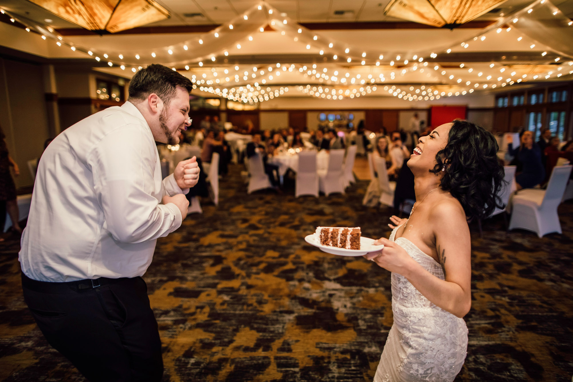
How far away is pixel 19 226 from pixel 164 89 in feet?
17.2

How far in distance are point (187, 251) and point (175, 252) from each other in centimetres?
14

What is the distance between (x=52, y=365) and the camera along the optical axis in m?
2.22

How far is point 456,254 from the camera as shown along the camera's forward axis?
43.3 inches

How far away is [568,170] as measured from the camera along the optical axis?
4316 millimetres

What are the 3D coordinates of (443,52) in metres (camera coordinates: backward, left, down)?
(-6.82, -3.18, -2.80)

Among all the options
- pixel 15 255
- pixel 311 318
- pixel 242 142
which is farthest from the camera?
pixel 242 142

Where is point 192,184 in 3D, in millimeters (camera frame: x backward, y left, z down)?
(-1410, 391, -29)

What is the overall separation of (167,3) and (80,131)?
642 cm

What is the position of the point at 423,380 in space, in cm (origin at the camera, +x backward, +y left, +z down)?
(-125, -51, 71)

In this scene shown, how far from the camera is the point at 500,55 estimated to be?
7426 mm

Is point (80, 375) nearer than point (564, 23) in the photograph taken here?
Yes

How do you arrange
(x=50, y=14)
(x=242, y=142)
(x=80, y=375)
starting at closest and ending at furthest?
(x=80, y=375) < (x=50, y=14) < (x=242, y=142)

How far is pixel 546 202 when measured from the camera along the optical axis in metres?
4.49

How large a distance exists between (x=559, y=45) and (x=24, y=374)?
8279mm

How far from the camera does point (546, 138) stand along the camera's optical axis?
27.0 feet

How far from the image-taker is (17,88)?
8367mm

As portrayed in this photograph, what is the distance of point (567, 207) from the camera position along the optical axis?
618 cm

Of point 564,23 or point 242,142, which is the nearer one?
point 564,23

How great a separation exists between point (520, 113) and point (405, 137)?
7.16 meters

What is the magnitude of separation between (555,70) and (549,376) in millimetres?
10361

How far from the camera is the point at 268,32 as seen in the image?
7652mm

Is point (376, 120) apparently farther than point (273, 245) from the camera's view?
Yes
